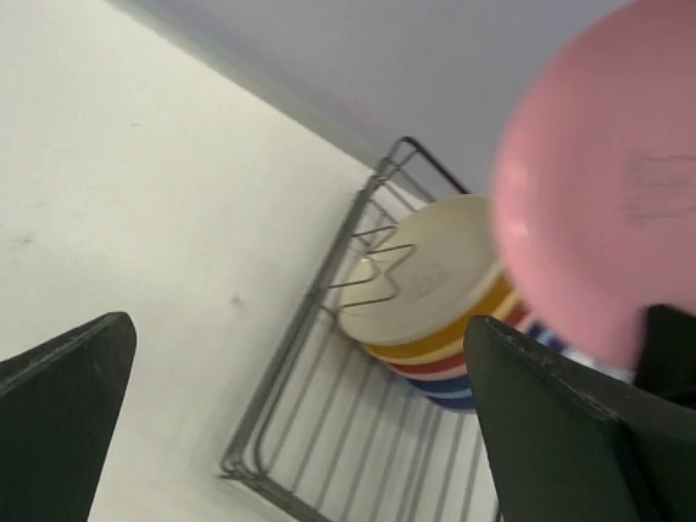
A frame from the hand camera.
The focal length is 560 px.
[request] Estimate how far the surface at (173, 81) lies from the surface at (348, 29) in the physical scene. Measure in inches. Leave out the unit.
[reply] 7.9
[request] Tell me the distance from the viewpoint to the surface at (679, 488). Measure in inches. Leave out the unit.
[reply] 2.5
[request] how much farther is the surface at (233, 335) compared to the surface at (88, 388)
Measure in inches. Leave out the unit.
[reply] 16.4
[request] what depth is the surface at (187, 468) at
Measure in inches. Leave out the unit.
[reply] 18.1
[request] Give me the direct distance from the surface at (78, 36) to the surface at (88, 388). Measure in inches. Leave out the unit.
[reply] 21.3
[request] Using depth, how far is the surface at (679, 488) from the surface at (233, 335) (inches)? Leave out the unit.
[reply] 19.5
